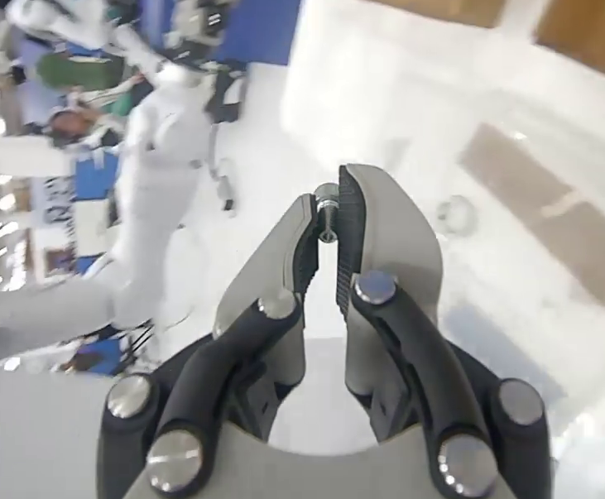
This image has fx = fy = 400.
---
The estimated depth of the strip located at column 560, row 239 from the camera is 36.3 centimetres.
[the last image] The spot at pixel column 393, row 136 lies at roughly 42.2 centimetres from the camera.
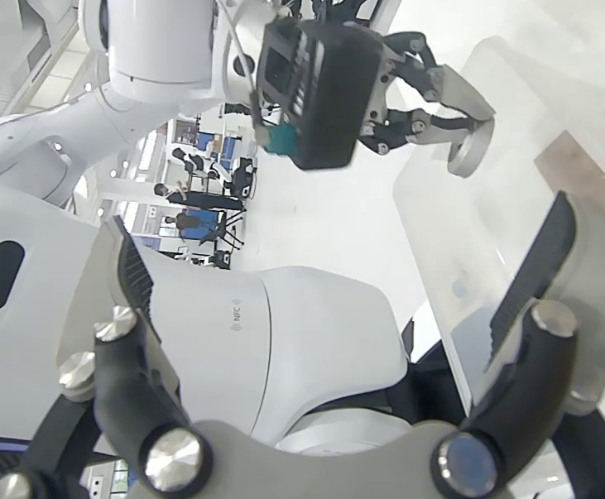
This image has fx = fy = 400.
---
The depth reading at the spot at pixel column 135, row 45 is 25.5 centimetres.
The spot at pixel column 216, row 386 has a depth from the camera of 44.8 centimetres.
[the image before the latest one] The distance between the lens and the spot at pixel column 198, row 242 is 325.6 centimetres.
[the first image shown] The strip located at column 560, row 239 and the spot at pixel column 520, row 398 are 35.7 centimetres apart.
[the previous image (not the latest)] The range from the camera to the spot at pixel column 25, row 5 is 182.3 centimetres.
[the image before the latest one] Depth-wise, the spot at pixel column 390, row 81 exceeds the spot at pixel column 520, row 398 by 44.1 centimetres.
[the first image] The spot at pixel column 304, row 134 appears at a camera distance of 69.8 centimetres.
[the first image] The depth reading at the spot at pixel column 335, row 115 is 62.0 centimetres.
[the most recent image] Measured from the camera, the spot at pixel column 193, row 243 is 406.0 centimetres away.
